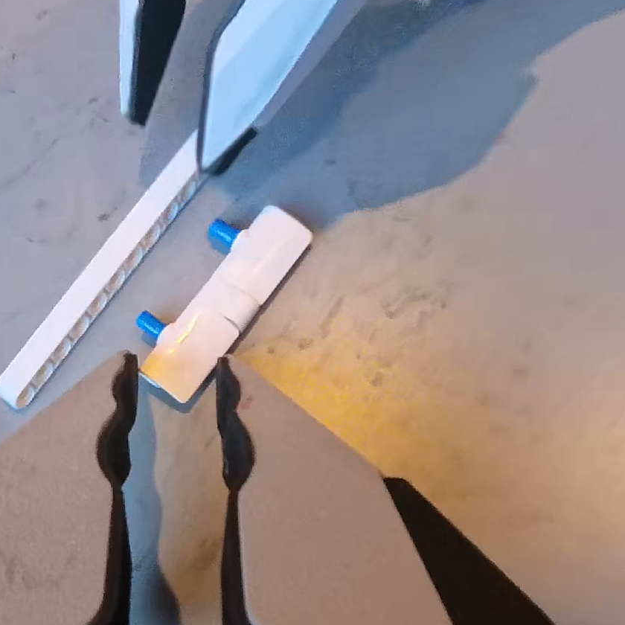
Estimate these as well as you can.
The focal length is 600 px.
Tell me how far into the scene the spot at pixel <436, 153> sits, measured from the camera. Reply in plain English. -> Somewhere near 18.0 centimeters.
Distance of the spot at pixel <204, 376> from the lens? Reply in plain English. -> It's roughly 14.8 centimeters from the lens.
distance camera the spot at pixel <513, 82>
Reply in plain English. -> 18.8 centimeters.
